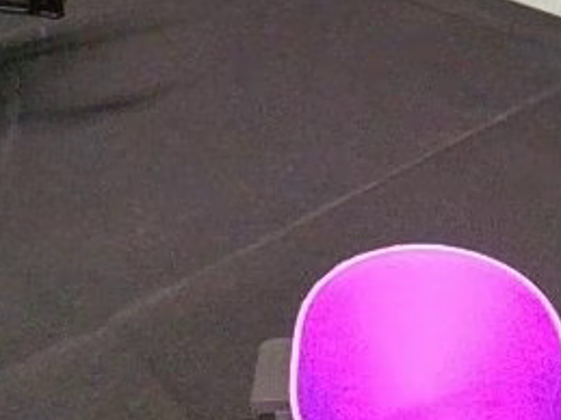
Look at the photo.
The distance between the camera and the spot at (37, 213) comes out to 0.373 m.
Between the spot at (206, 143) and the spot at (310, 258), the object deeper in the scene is the spot at (206, 143).
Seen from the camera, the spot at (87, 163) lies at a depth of 0.404 m.
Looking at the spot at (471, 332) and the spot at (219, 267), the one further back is the spot at (219, 267).
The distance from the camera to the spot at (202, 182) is 0.384 m.
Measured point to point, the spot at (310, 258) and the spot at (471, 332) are 0.166 m apart.
